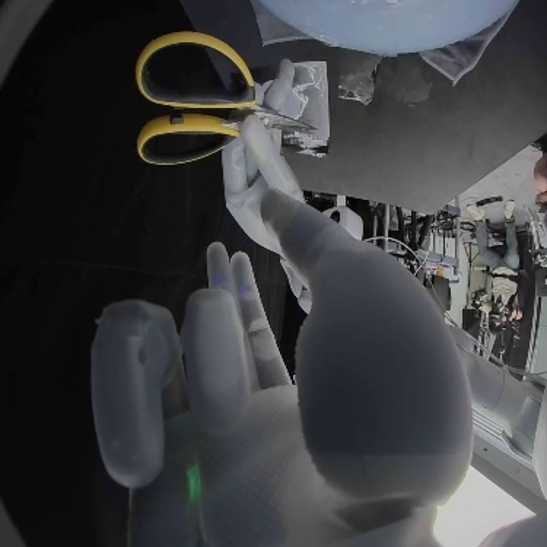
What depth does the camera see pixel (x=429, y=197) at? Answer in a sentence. The z-distance from the camera to pixel (x=429, y=197) is 44.6 cm.
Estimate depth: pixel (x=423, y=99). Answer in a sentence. From where the picture was taken, pixel (x=423, y=99) is about 21.9 cm away.
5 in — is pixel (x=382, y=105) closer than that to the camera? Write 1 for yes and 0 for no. 0
